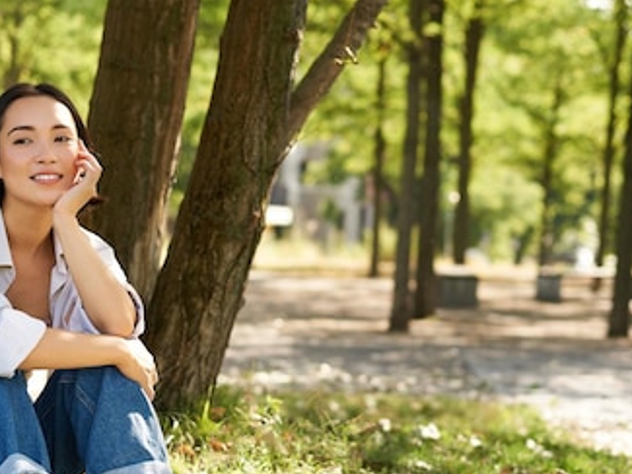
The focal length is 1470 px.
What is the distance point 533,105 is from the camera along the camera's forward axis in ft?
108

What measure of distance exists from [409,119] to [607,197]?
40.7 ft

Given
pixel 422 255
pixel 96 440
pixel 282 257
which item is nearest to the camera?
pixel 96 440

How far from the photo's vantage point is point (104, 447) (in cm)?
443

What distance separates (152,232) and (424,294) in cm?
1382

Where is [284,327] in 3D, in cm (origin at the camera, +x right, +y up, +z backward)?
(-38, -111, -1803)

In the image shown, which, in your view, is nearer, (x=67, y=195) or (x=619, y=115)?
(x=67, y=195)

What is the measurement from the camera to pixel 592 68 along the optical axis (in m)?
30.1

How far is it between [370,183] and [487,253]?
10071 millimetres

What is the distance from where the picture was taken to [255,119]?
6.97 m

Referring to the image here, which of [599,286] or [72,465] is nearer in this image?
[72,465]

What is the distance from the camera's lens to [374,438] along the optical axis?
807 cm

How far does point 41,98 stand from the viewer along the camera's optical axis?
485 cm

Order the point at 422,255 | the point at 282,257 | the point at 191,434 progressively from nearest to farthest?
1. the point at 191,434
2. the point at 422,255
3. the point at 282,257

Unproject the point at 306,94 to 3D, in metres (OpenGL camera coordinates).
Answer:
(-0.05, 0.69, -7.14)

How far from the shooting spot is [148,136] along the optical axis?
23.2 ft

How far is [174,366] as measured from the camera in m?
7.08

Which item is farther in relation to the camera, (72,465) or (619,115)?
(619,115)

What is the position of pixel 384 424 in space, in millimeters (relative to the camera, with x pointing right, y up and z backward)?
(401, -1105, -8606)

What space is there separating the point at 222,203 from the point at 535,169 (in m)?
30.8

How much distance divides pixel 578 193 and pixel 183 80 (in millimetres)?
41666

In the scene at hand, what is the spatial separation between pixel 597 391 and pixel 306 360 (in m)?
2.89

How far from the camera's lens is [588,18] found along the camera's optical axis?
28404mm
